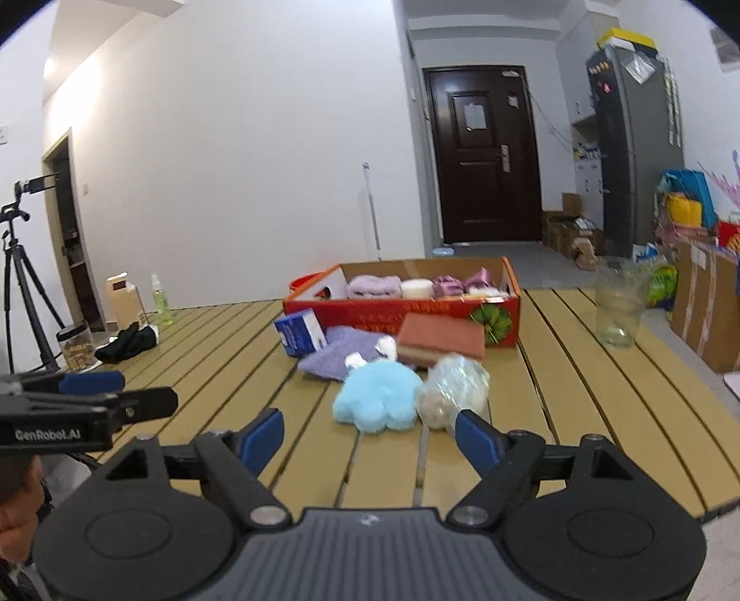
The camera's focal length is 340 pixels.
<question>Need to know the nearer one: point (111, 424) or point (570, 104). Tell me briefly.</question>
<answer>Between point (570, 104) and point (111, 424), the nearer to the camera turns out to be point (111, 424).</answer>
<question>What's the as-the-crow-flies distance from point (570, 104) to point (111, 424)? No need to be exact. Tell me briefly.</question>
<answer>Measured point to point, point (570, 104) and point (111, 424) are 4.2 m apart.</answer>
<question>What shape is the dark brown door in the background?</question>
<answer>A tall rectangle</answer>
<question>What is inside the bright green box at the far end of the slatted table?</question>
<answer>The box at the far end is red, not green, and it holds folded purplish cloths and a white item.</answer>
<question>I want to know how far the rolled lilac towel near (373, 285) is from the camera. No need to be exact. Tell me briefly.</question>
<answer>The distance between the lens and the rolled lilac towel near (373, 285) is 0.6 m.</answer>
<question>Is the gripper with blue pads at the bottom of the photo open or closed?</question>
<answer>Open</answer>
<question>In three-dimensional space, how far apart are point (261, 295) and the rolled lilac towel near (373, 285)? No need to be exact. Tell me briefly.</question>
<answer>Measured in 3D, the distance from point (261, 295) to the rolled lilac towel near (373, 285) is 1.6 m.</answer>
